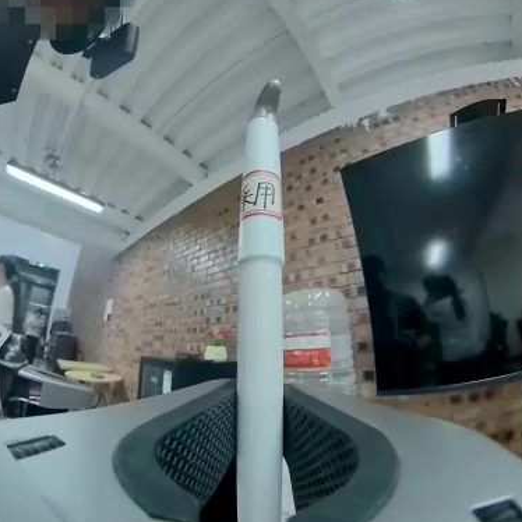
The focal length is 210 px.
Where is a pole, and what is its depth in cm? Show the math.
Location: (258, 279)
Edge pixels: (237, 340), (282, 340)
Span in the image = 282 − 237 = 45 px
Real span ≈ 2.1 cm
Depth = focal length × real span ÷ span in the image = 210 × 2.1 ÷ 45 = 9.8 cm
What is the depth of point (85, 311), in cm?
353.5
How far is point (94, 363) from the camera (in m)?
2.709
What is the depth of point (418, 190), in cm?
54.0
